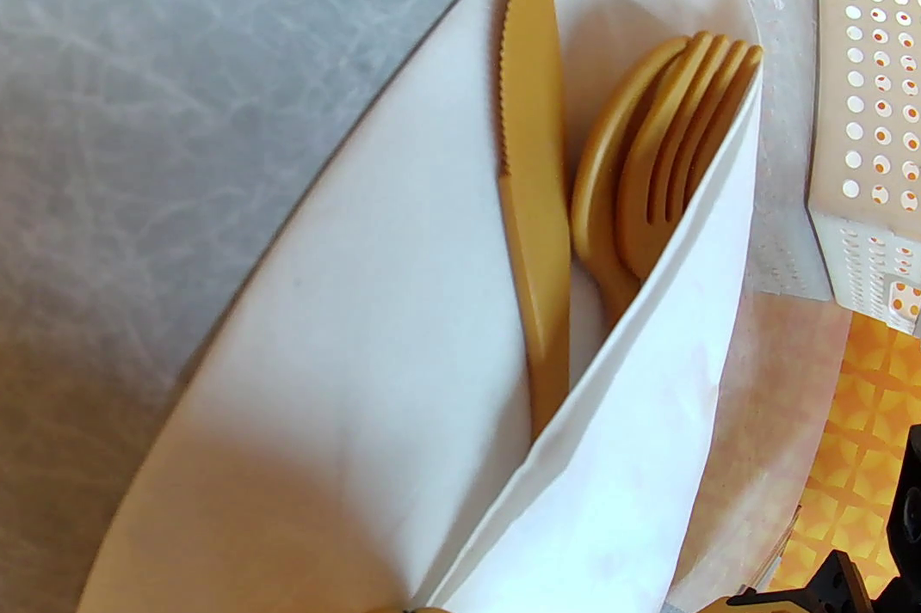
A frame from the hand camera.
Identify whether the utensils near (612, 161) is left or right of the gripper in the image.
Right
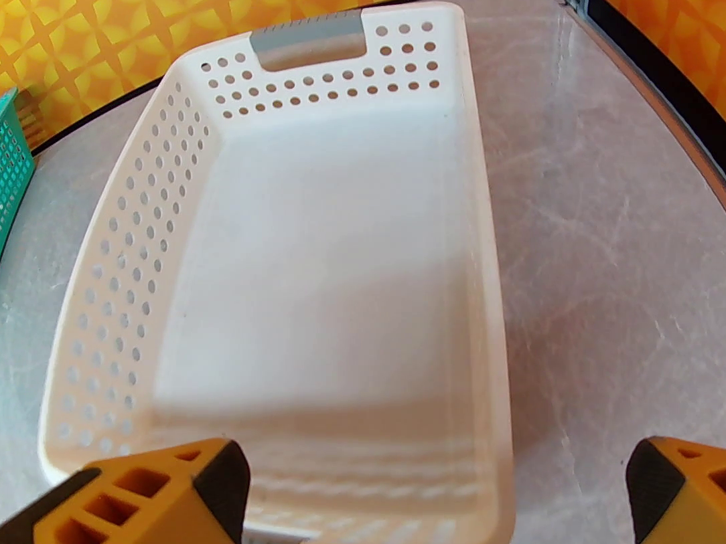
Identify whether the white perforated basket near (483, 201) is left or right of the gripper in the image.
Right
